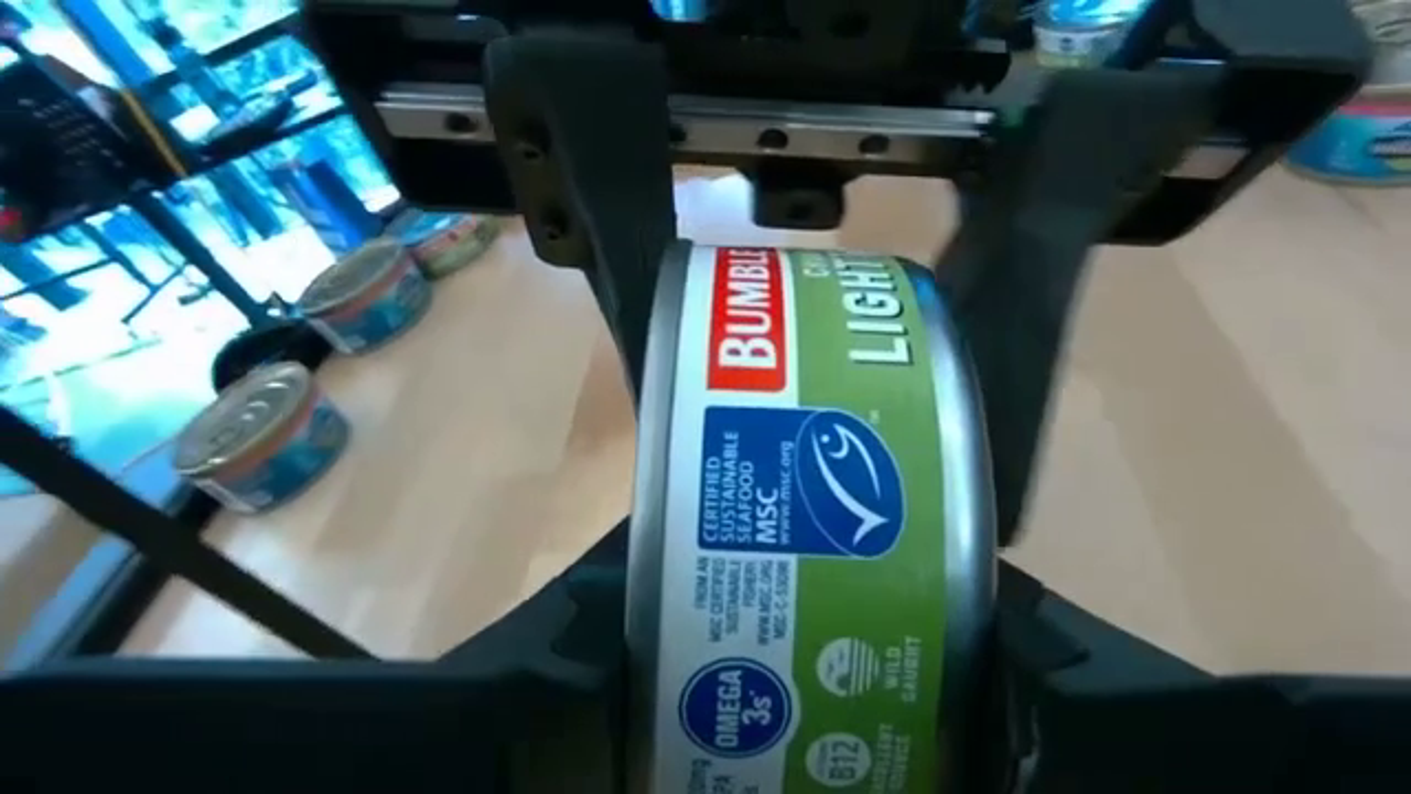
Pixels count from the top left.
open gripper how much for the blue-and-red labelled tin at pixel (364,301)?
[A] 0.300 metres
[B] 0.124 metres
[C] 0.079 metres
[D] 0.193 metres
[C] 0.079 metres
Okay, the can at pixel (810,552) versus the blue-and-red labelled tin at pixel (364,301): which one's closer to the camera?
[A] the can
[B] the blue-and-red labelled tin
[A] the can
